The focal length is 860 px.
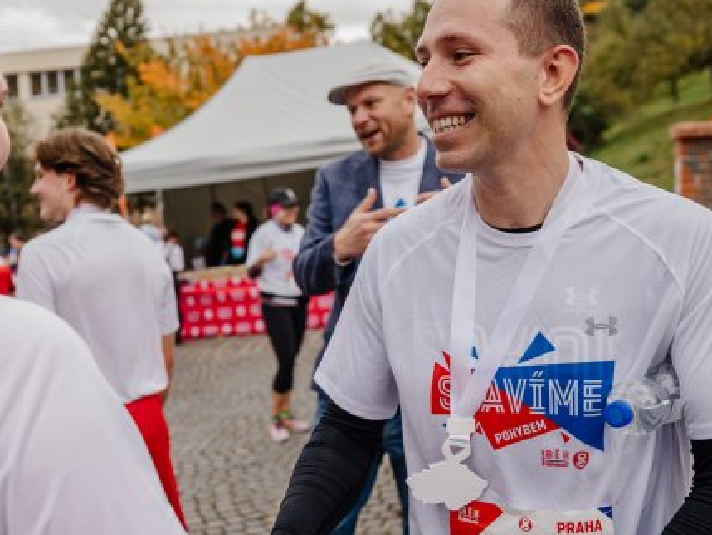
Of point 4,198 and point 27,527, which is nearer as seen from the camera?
point 27,527

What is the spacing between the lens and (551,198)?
5.99ft

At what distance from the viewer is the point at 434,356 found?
1756 millimetres

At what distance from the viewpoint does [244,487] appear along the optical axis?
5.84 metres

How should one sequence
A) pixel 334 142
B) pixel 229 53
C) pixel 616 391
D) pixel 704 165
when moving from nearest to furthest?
pixel 616 391, pixel 704 165, pixel 334 142, pixel 229 53

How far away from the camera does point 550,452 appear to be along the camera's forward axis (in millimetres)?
1661

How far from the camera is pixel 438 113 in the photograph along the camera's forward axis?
1.84 meters

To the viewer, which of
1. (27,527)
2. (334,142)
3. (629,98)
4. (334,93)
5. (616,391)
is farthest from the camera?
(629,98)

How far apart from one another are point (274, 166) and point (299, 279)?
8446 mm

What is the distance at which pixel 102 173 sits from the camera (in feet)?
12.7

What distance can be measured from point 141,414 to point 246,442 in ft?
11.0

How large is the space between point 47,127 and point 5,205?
21.7 m

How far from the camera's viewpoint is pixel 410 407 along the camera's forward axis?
5.91 ft

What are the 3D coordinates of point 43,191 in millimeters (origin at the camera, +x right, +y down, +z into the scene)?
(-1461, -355, 3879)

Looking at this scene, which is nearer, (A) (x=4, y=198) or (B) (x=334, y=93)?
(B) (x=334, y=93)

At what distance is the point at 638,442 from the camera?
65.4 inches

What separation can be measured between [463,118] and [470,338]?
0.46m

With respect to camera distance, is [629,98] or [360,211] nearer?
[360,211]

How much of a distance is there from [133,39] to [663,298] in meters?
53.1

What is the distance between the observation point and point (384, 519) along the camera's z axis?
5041mm

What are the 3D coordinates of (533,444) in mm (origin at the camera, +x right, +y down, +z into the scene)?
(327, 331, 1664)

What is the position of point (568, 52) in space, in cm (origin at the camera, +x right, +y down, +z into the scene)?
(44, -45, 187)

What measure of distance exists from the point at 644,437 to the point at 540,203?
49 cm
